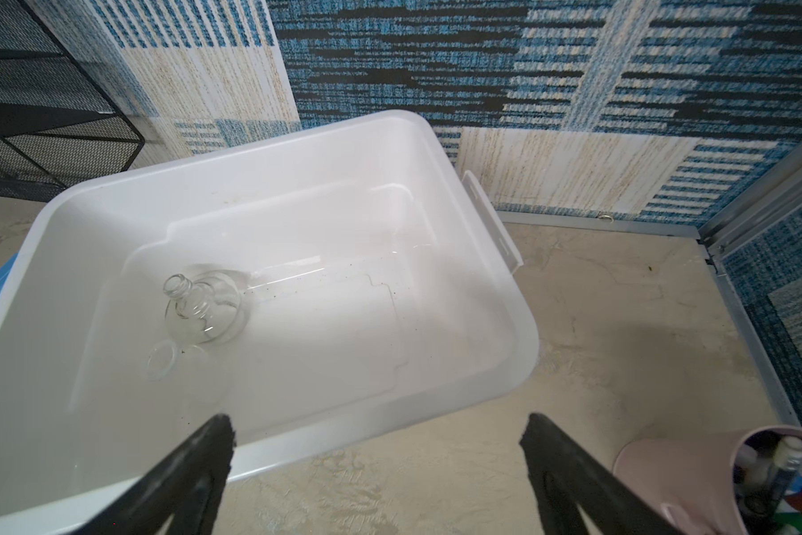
Horizontally, the white bin located at x=390, y=333 is offset from the gripper to the right.
Along where the gripper points, the separation between its tips and the white bin located at x=390, y=333 is 0.21 metres.
